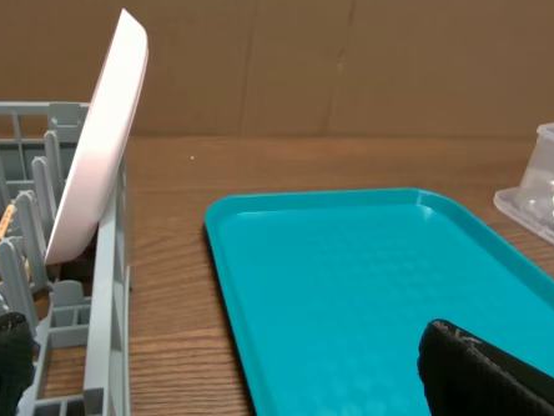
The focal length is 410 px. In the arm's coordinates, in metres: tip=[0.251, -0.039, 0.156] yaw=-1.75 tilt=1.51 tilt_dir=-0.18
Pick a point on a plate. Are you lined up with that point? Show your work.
Plate: pixel (97, 141)
Going straight down, the gripper lands: below the picture
Error right in the picture: about -0.066 m
Error up in the picture: about 0.130 m
Picture right, in the arm's axes = (cos(yaw), sin(yaw)) = (cos(-1.75), sin(-1.75)) = (-0.178, -0.984)
Picture up, in the arm's axes = (-sin(yaw), cos(yaw)) = (0.984, -0.178)
Move = error right * picture right + error up * picture up = -0.066 * (-0.178, -0.984) + 0.130 * (0.984, -0.178) = (0.140, 0.042) m
New position = tip + move = (0.251, -0.039) + (0.140, 0.042) = (0.391, 0.003) m
Distance to move = sqrt(0.140^2 + 0.042^2) = 0.146 m
Lined up (within 0.02 m)? 0.146 >= 0.02, so no
